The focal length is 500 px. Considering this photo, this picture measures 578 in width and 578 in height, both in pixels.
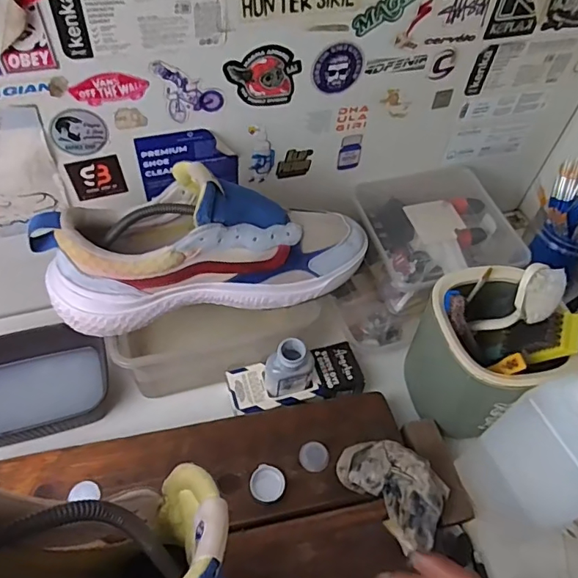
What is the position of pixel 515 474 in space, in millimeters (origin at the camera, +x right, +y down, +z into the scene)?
(189, 155, 423)

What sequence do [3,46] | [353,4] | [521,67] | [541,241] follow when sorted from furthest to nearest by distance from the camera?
[541,241] → [521,67] → [353,4] → [3,46]

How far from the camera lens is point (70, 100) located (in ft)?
1.362

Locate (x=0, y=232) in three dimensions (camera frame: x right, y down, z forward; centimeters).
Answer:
(-29.4, -5.7, 50.3)

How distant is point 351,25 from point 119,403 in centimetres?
44.4

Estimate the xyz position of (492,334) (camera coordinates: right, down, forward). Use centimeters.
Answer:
(20.0, 4.5, 49.6)

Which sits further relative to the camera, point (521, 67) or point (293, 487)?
point (521, 67)

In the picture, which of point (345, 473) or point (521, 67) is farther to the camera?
point (521, 67)

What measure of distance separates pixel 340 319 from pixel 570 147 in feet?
1.260

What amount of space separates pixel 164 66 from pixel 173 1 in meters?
0.053

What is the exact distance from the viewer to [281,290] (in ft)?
1.566

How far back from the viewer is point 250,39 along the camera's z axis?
42.3 cm

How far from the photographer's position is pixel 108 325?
0.442 metres

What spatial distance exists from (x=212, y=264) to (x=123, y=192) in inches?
5.69

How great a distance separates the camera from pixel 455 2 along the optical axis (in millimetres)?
458

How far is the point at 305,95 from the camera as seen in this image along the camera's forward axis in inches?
19.16

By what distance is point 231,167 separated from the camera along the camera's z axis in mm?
524

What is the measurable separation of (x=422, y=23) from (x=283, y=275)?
26.7 centimetres

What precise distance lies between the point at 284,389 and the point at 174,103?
29.8cm

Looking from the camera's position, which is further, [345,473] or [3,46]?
[345,473]

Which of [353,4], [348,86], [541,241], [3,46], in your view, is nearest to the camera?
[3,46]

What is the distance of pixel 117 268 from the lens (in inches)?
16.14

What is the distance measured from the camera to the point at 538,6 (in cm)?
48.3
